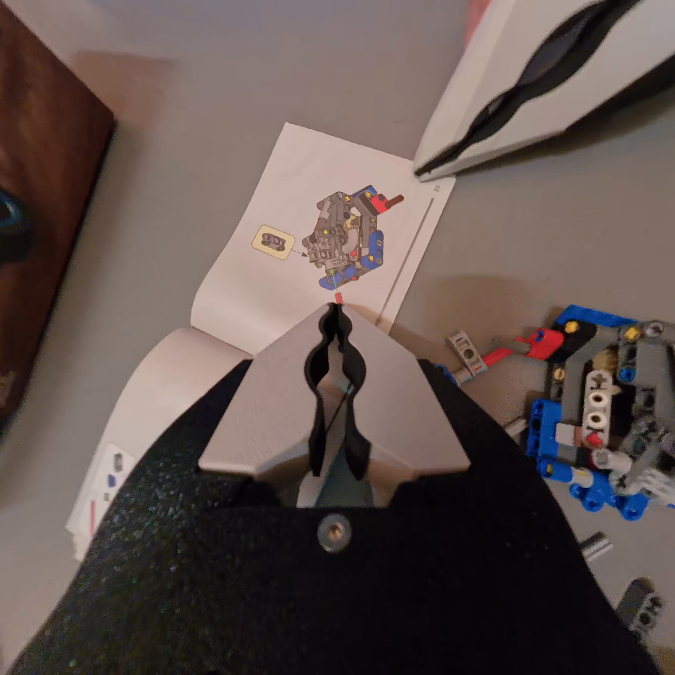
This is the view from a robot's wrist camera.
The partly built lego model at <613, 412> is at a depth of 12.0 cm.
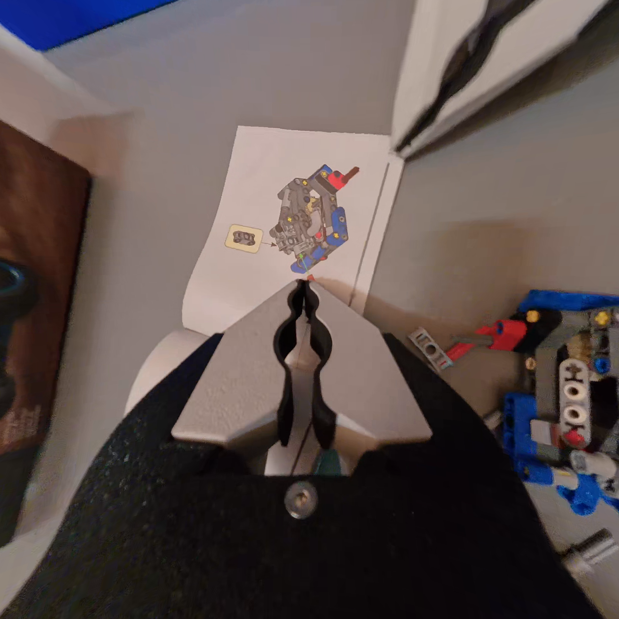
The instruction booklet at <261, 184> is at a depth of 16.7 cm.
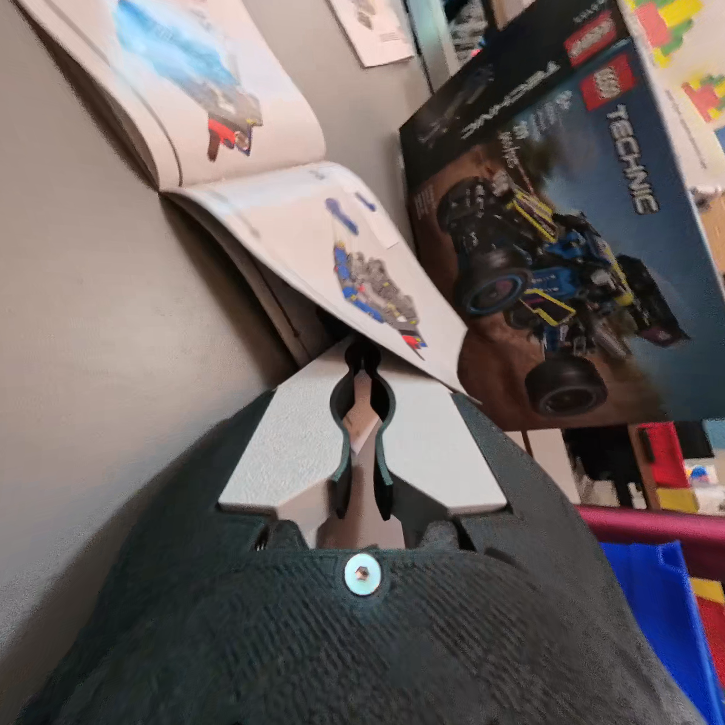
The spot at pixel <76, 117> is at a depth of 9.4 cm.
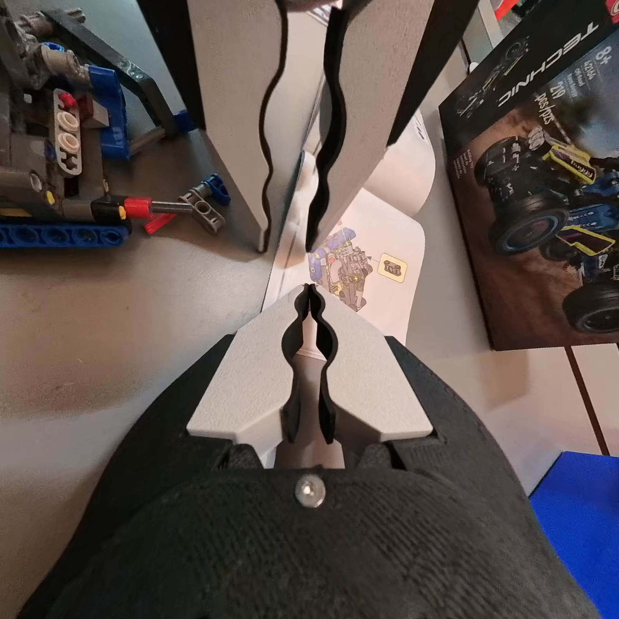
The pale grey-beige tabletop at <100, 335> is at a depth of 10.6 cm.
